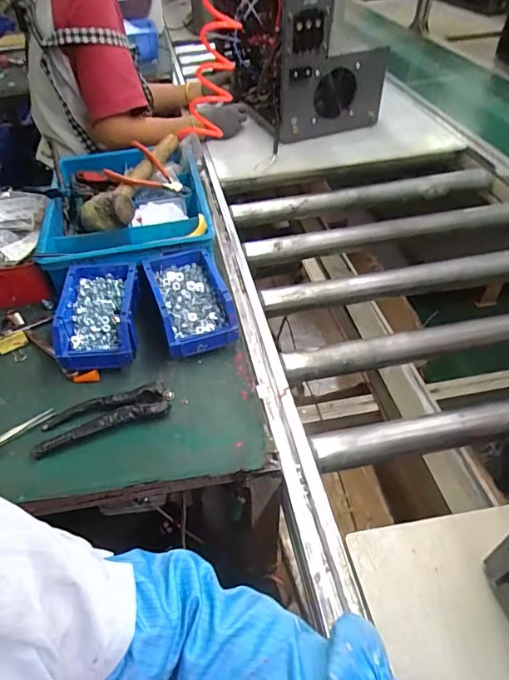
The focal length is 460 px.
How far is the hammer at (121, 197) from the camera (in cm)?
86.9
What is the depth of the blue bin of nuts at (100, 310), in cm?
67.1
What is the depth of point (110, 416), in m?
0.573
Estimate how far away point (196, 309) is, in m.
0.653
